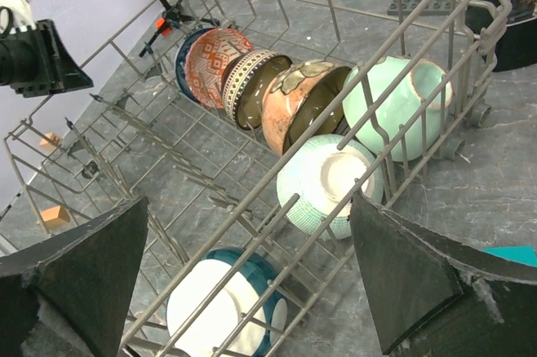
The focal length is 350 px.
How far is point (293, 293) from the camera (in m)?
0.403
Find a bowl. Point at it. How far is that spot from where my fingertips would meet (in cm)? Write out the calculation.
Where the fingertips would meet: at (248, 202), depth: about 15.0 cm
Bowl: at (305, 87), depth: about 35.5 cm
Forward = object depth - fingertip depth = 35.5 - 15.0 = 20.5 cm
Right of the fingertips: about 5.5 cm
Down from the fingertips: about -9.2 cm
Total distance = sqrt(forward^2 + right^2 + down^2) = sqrt(20.5^2 + 5.5^2 + (-9.2)^2) = 23.1 cm
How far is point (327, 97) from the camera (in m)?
0.369
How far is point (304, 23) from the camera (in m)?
0.644
